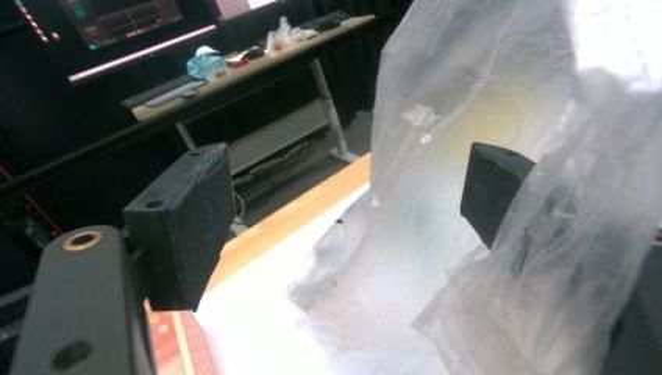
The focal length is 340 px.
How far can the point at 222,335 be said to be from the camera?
335 millimetres

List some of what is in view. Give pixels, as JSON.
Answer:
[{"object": "bag", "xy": [484, 180]}]

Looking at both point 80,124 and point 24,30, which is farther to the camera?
point 80,124

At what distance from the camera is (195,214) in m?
0.083

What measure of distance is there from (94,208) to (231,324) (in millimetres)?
1628

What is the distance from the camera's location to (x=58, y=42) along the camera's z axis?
1.188 metres

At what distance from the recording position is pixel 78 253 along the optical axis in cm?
6.6

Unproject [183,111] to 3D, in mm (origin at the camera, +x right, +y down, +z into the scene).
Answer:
(-432, -223, 992)

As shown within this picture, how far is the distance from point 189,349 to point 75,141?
1.752 meters

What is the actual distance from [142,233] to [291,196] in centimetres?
178.4

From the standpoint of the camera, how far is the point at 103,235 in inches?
2.82

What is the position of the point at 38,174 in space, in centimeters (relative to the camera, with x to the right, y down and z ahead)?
(-72.2, -3.3, 82.9)

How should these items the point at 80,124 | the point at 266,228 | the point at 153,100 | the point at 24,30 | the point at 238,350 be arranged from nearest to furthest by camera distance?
the point at 238,350
the point at 266,228
the point at 153,100
the point at 24,30
the point at 80,124

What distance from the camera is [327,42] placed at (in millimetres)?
1204

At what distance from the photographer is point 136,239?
72 mm

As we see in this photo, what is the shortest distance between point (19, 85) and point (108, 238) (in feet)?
6.254

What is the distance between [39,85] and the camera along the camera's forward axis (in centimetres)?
144.8

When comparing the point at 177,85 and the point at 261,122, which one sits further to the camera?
the point at 261,122
